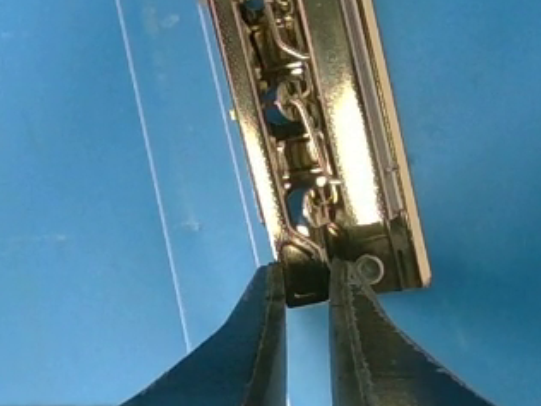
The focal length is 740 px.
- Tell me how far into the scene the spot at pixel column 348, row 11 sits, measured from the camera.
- approx. 14.7cm
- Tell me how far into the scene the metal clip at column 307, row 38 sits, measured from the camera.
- approx. 15.1cm
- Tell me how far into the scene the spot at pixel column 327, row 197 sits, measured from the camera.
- approx. 15.4cm
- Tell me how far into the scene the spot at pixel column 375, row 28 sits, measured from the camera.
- approx. 14.5cm
